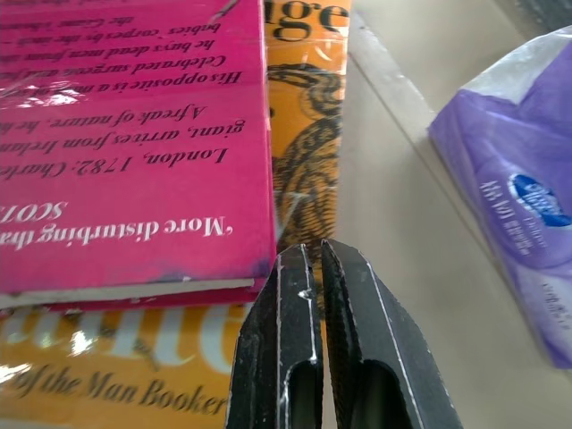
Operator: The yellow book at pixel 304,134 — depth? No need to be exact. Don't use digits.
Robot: One hundred twenty-nine millimetres
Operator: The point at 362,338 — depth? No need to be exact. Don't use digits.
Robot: Sixty-one millimetres
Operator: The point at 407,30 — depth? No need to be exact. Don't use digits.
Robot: One hundred eighty-five millimetres
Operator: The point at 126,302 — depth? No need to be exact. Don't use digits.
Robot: One hundred three millimetres
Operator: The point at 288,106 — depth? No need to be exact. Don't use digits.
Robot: One hundred thirty-two millimetres
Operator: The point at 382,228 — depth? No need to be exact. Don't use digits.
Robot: One hundred forty-one millimetres
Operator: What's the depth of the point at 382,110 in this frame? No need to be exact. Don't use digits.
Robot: One hundred sixty-four millimetres
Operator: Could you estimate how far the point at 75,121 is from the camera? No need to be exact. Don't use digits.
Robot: One hundred twelve millimetres
